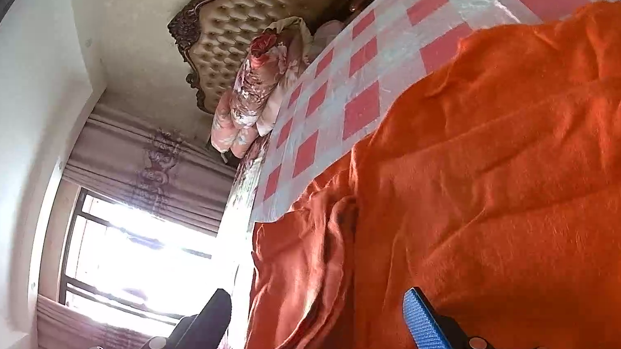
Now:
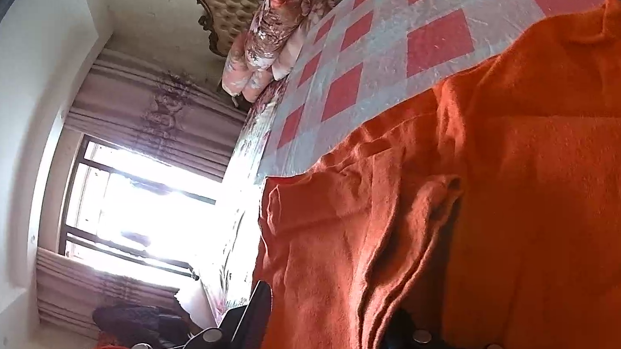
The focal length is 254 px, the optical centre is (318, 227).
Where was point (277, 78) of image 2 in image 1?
[261, 133]
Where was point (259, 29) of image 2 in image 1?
[243, 89]
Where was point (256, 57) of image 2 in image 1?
[241, 115]
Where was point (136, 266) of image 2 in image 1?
[136, 319]
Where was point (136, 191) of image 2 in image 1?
[132, 245]
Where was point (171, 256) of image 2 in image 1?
[170, 310]
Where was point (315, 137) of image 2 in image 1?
[288, 190]
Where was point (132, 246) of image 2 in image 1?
[131, 299]
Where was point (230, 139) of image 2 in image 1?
[221, 195]
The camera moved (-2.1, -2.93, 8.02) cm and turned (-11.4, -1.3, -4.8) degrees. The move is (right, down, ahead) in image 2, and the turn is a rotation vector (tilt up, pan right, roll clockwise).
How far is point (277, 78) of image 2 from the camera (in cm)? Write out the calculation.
Match in image 1: (261, 133)
Lens distortion: too large to triangulate
Estimated depth ≈ 133.0 cm
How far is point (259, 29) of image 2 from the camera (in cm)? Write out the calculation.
Match in image 1: (243, 89)
Lens distortion: too large to triangulate
Estimated depth ≈ 93.6 cm
